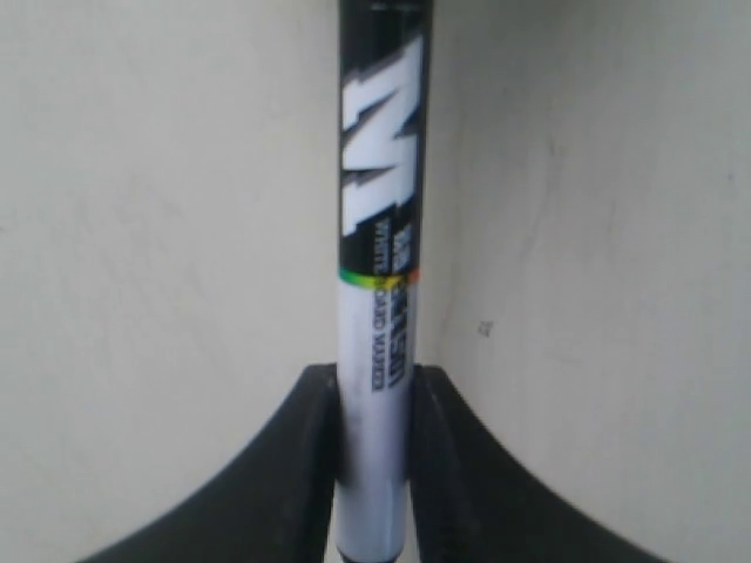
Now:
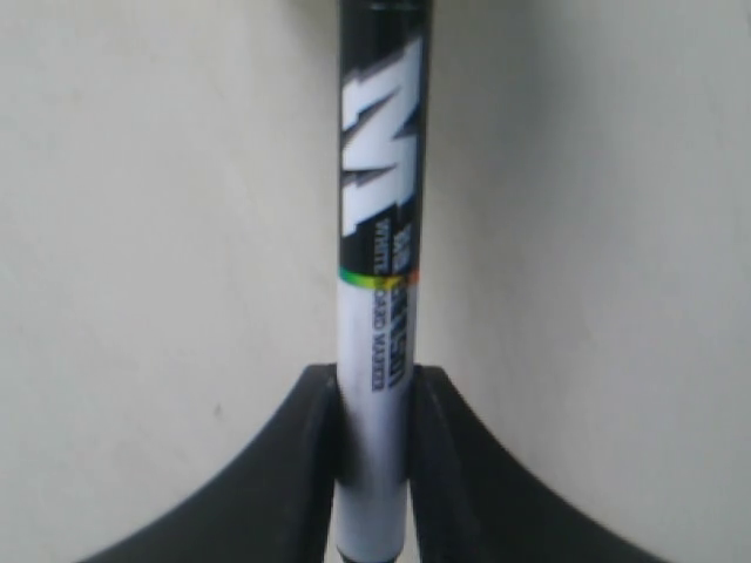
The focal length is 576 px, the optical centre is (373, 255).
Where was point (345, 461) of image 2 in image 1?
moved
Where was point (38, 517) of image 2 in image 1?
out of view
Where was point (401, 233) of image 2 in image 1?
moved
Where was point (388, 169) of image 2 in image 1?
moved
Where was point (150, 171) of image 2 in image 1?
out of view
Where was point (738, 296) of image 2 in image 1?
out of view
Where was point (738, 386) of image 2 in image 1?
out of view
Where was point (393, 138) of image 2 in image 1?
moved
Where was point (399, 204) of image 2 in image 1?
moved
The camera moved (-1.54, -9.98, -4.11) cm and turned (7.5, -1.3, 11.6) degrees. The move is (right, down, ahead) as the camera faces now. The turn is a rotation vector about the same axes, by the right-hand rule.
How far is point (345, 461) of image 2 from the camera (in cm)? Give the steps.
In image 1: it moved, so can't triangulate
Depth by eye ~ 10.7 cm
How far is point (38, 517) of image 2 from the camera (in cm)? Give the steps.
In image 1: out of view, so can't triangulate
Depth by eye ~ 18.6 cm
